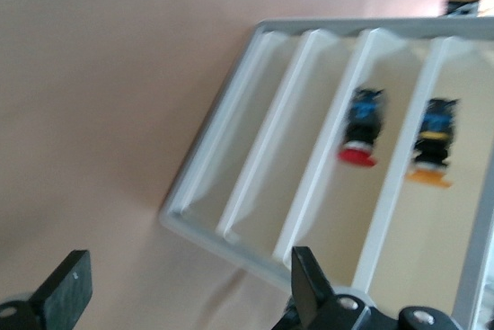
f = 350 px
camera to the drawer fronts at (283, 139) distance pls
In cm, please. around 37.9cm
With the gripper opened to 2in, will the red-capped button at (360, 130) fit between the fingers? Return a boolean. true
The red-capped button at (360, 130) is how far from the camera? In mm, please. around 349mm
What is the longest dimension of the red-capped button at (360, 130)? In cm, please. around 8.1cm
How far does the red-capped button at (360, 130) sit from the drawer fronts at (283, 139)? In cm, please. around 7.9cm
